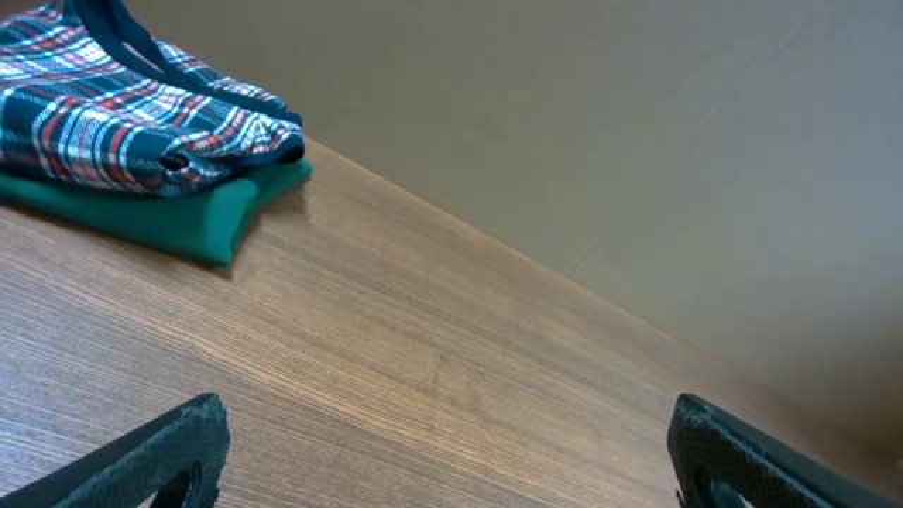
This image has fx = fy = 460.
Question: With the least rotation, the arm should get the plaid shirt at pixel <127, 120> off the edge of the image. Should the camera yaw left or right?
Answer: right

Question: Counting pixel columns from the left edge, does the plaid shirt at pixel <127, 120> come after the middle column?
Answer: no

